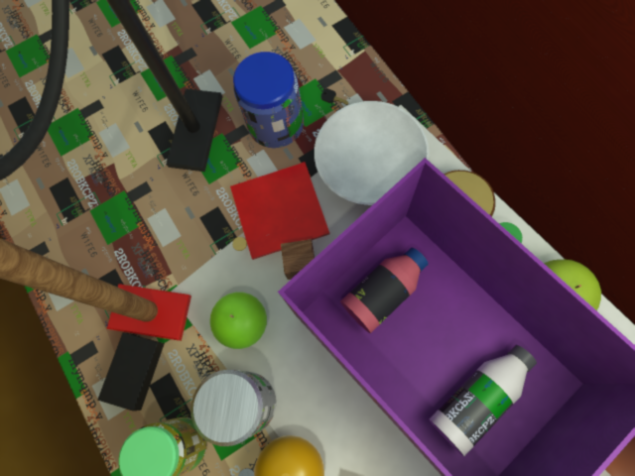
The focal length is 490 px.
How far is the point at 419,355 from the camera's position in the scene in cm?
60.4

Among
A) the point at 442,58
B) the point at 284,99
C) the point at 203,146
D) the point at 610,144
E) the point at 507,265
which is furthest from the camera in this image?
the point at 442,58

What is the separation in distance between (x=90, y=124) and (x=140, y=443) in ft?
1.540

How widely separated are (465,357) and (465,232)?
0.165m

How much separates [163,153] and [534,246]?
1.720ft

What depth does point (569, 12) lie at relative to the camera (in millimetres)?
756

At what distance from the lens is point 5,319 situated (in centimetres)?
83.6

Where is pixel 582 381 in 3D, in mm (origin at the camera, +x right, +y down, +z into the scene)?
(312, 169, 579)

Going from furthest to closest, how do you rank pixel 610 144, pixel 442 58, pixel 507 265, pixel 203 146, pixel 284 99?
pixel 442 58 → pixel 610 144 → pixel 203 146 → pixel 284 99 → pixel 507 265

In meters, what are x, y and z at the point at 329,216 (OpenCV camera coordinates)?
(0.017, -0.029, 0.664)

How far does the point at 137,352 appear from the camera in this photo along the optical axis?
1.979 ft

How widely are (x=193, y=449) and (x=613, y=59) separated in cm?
78.5

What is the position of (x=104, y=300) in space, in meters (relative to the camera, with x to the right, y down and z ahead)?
(-0.213, 0.063, 0.494)

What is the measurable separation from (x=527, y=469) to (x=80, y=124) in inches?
28.87

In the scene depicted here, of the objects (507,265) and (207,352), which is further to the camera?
(207,352)

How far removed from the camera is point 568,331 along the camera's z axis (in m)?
0.515

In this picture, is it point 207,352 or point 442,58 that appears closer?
point 207,352

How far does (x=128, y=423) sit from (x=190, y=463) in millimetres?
119

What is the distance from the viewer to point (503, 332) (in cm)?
60.6

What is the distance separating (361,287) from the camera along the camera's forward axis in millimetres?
587

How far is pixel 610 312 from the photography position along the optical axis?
0.609 m

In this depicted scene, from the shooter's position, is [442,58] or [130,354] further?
[442,58]

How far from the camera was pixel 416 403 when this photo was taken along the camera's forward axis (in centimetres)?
58.9
